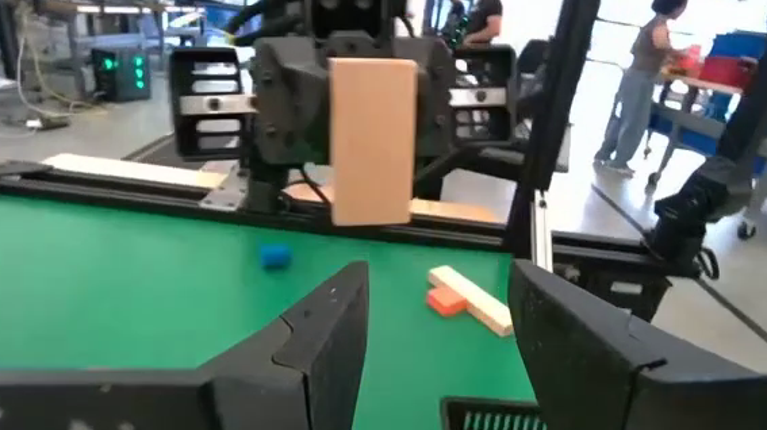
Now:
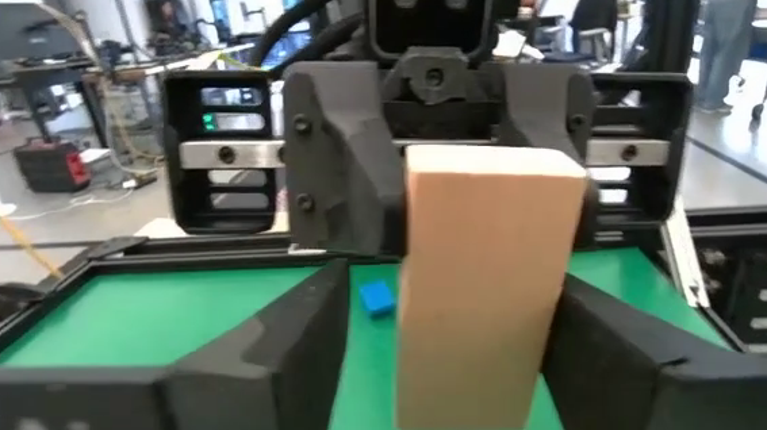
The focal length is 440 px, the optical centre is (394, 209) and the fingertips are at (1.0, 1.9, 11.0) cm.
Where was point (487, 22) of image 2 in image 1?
[384, 17]
